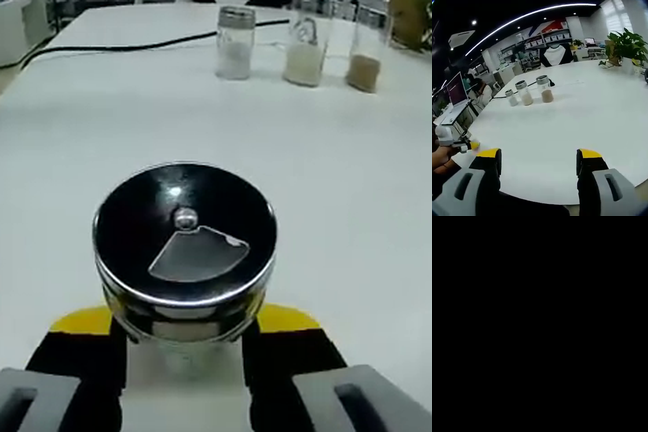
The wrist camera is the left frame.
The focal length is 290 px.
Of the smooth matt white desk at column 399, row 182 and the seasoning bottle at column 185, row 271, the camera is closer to the seasoning bottle.
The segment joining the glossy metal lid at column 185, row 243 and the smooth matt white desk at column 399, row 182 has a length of 23.4 cm.
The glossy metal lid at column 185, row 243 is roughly 4.7 cm across.
